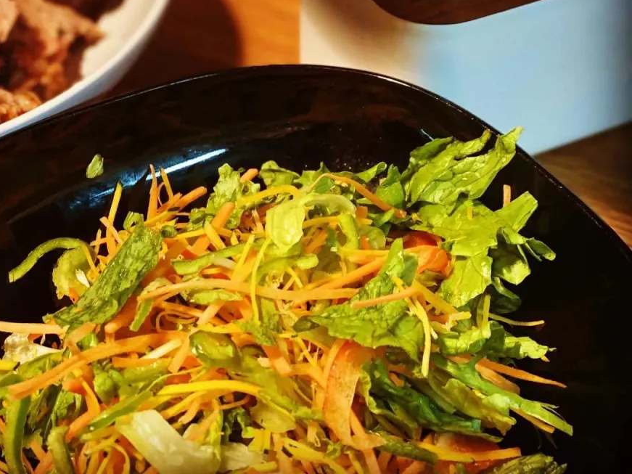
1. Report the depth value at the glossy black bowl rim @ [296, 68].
That's 418 millimeters.
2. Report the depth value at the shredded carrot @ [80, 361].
That's 331 millimeters.
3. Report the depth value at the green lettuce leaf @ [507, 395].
That's 332 millimeters.
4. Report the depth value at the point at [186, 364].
That's 338 millimeters.
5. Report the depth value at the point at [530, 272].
That's 363 millimeters.
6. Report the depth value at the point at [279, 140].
That's 410 millimeters.
